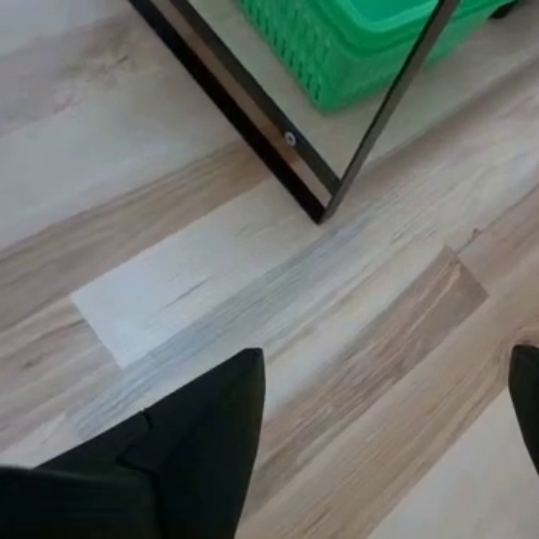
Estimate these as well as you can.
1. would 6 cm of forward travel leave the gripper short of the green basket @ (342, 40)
Yes.
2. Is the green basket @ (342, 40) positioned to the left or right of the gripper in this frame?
left
